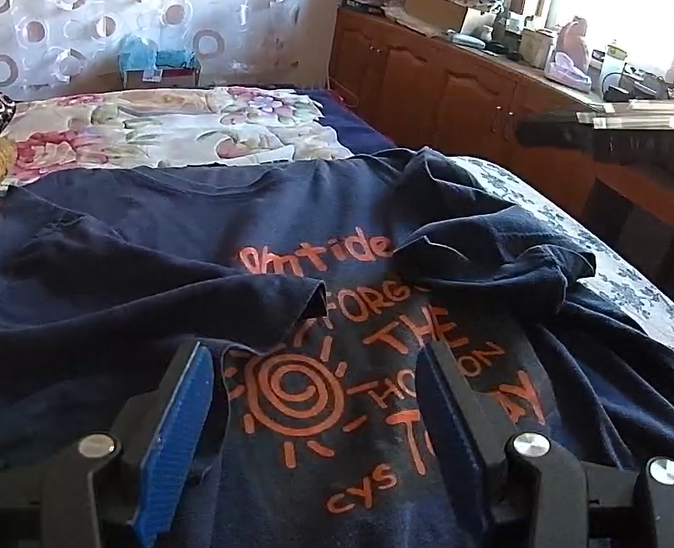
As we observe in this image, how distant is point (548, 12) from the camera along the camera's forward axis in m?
1.67

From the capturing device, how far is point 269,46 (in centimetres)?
200.0

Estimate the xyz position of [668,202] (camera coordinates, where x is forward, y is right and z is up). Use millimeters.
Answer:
(1040, 888, 166)

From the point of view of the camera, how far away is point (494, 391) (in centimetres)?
24.1

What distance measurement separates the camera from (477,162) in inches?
20.14

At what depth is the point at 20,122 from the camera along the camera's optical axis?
0.99m

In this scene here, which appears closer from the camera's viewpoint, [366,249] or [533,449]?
[533,449]

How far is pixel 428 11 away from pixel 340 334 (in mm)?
1804

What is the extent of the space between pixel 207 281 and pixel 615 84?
64.63 inches

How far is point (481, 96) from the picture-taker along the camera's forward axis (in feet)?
4.96

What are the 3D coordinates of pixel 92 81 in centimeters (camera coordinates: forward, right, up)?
(169.2, -102.5, 78.8)

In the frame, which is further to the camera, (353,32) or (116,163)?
(353,32)

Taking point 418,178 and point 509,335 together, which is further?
point 418,178

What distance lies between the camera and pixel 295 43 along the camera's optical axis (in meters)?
2.06

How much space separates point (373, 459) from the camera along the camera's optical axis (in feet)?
0.64

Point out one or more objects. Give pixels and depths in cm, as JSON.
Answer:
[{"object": "wooden cabinet", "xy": [450, 81], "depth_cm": 161.3}, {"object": "navy T-shirt", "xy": [133, 258], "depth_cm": 24.5}, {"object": "floral sheet", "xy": [196, 126], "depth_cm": 113.7}]

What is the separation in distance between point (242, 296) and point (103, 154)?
2.994ft

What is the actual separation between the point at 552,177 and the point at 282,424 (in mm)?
1380
